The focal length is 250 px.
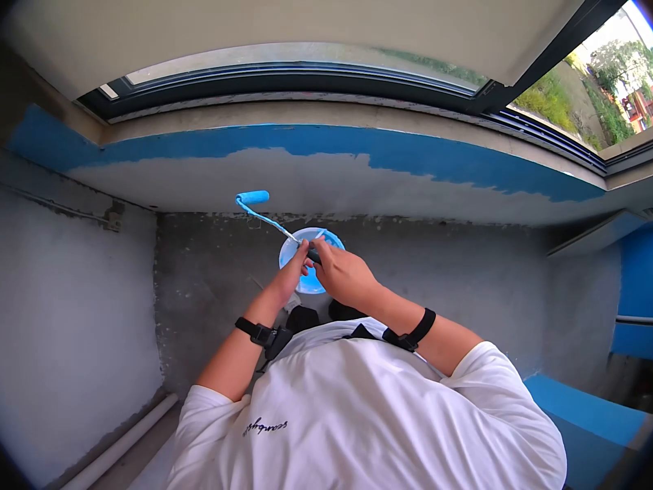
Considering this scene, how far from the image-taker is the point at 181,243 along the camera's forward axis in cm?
142.1

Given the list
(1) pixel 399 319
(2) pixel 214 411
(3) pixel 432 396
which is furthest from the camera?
(1) pixel 399 319

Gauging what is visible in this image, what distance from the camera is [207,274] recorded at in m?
1.403

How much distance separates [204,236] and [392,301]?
52.42 inches

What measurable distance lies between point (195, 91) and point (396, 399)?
2.159 feet

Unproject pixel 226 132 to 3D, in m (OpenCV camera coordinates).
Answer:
(-0.227, -0.253, 0.500)

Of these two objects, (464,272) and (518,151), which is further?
(464,272)

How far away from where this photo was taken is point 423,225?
1.558 m

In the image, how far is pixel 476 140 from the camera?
52.4cm

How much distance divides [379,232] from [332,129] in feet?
3.452

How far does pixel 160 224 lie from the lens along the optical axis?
1.401 meters

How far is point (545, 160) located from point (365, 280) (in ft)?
2.363

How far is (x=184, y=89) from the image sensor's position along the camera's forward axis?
1.367 ft

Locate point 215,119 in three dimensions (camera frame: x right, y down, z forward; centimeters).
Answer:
(-24.7, -27.6, 47.2)

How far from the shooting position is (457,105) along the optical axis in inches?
18.92

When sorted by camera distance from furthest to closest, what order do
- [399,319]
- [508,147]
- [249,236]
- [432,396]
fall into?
[249,236]
[508,147]
[399,319]
[432,396]

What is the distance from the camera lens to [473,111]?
486 millimetres

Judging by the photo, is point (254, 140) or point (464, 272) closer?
point (254, 140)

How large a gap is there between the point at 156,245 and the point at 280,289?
1410 millimetres

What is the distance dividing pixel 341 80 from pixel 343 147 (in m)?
0.184

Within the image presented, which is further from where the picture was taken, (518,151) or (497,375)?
(518,151)

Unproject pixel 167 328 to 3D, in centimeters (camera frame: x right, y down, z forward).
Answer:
(-104.8, 56.5, 136.3)

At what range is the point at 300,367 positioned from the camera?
1.264ft
